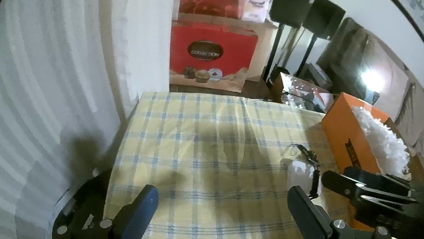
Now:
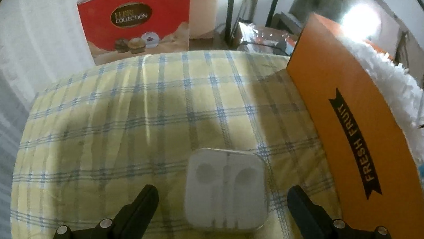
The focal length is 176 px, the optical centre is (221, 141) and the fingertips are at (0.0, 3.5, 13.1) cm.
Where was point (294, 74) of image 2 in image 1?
[325, 127]
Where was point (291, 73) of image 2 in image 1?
[324, 126]
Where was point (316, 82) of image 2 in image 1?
[338, 134]
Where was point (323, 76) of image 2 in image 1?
[342, 131]
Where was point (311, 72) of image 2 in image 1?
[336, 128]
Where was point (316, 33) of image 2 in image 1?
[342, 107]
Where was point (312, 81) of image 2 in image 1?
[336, 133]
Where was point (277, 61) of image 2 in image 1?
[316, 117]
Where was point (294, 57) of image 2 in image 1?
[327, 117]
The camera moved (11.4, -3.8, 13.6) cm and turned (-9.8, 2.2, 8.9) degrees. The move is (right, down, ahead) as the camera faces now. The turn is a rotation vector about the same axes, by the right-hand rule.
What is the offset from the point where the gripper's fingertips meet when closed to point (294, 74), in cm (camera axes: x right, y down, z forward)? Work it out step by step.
Same point in image 1: (325, 127)
Lens distortion: too large to triangulate
Estimated depth: about 20.4 cm
Right of the camera: about 9.5 cm
Down from the camera: about -8.6 cm
From the fingertips = (right, down, depth) - fingertips = (9.5, -8.6, 20.4) - (0.0, 3.5, 13.1) = (9.5, -12.1, 7.3) cm
Between the fingers? no
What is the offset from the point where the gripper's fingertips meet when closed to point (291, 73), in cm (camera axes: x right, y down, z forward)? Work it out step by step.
Same point in image 1: (324, 126)
Lens distortion: too large to triangulate
Estimated depth: about 21.1 cm
Right of the camera: about 9.4 cm
Down from the camera: about -9.1 cm
From the fingertips = (right, down, depth) - fingertips = (9.4, -9.1, 21.1) - (0.0, 3.5, 13.1) = (9.4, -12.6, 8.0) cm
Between the fingers? no
